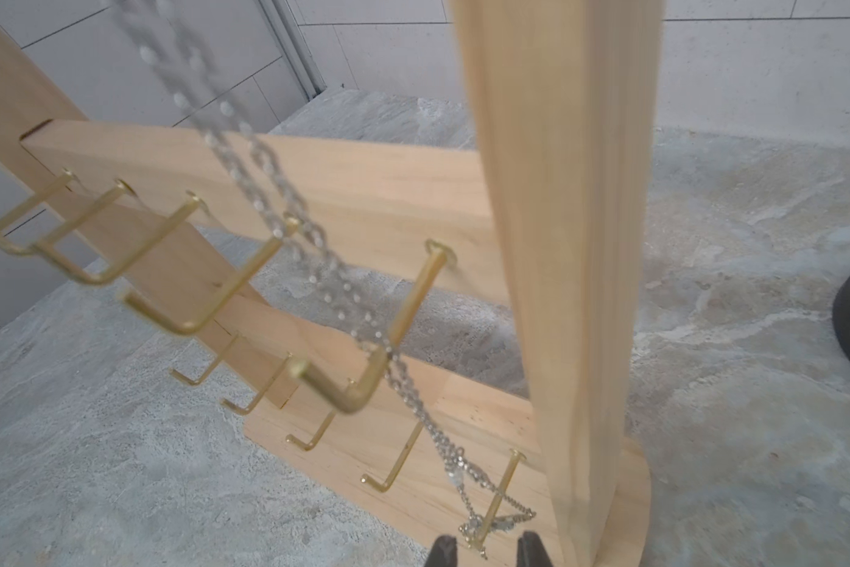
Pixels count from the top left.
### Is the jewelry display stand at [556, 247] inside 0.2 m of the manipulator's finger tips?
Yes.

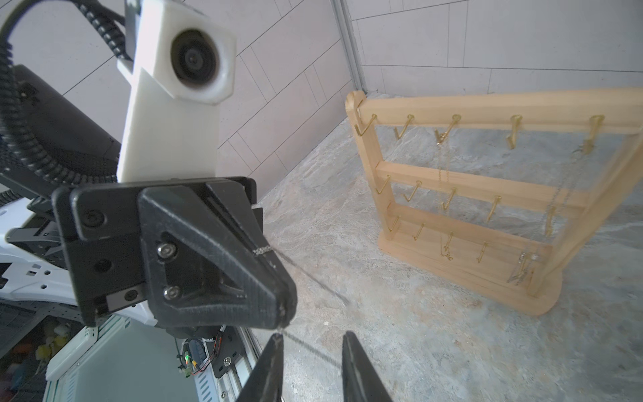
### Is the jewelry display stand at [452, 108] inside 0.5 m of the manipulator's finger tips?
Yes.

